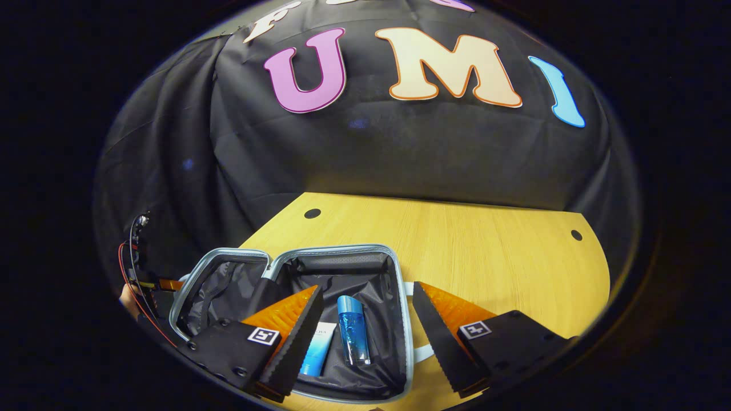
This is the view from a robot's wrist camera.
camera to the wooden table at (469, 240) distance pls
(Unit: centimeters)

Roughly 39.0 cm from the viewpoint.

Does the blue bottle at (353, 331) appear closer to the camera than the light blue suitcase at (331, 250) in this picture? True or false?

true

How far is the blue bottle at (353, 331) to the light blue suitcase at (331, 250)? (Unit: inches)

approx 6.6 in

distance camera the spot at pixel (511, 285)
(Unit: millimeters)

Depth: 252 mm.

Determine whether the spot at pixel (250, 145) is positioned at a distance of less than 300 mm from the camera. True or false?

false

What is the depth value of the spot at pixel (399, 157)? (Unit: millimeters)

Roughly 486 mm.

